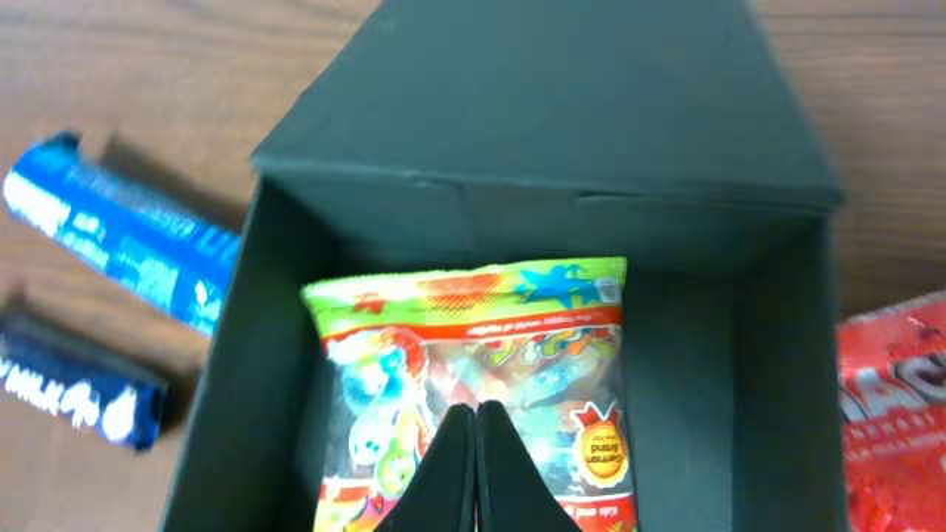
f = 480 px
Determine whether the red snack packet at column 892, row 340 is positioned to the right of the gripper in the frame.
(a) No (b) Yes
(b) Yes
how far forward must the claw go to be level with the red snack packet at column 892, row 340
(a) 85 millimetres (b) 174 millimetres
(a) 85 millimetres
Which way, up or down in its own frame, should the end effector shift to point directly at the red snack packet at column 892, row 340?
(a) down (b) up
(a) down
